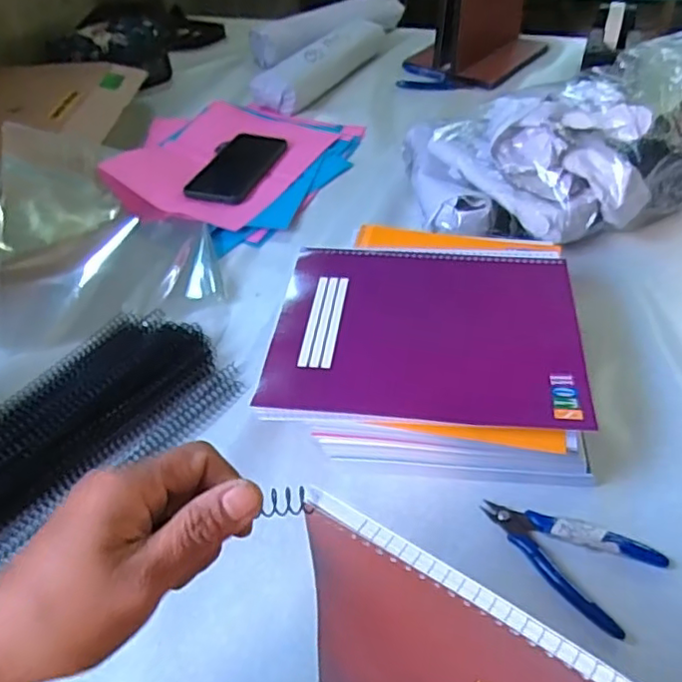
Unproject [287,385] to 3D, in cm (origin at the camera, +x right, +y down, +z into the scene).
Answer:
(-4.1, 3.4, 47.4)

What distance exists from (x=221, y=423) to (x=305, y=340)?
11.3 centimetres

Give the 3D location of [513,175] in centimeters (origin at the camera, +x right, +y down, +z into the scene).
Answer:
(18.7, -17.8, 66.1)

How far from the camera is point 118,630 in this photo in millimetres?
228

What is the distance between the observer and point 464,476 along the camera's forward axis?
0.478m

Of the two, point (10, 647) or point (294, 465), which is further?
point (294, 465)

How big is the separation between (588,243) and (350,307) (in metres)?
0.333

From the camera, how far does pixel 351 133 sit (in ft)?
2.941

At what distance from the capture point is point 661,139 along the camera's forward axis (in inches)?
24.68

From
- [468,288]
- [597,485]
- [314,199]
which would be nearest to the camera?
[597,485]

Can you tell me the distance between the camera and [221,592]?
17.06 inches

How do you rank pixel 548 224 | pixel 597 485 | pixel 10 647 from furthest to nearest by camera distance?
1. pixel 548 224
2. pixel 597 485
3. pixel 10 647

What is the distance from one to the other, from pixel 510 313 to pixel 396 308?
96 mm

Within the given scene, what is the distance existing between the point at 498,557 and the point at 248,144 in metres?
0.663

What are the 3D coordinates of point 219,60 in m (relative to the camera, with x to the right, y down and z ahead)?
(-0.219, -0.508, 1.107)

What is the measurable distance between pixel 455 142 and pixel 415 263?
221 mm

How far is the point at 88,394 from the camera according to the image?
0.532 meters

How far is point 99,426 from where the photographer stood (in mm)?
517

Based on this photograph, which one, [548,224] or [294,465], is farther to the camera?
[548,224]

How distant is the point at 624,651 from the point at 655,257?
423 millimetres

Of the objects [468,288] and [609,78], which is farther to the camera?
[609,78]

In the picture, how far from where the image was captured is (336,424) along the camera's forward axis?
47.4cm

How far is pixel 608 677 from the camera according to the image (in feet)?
0.663
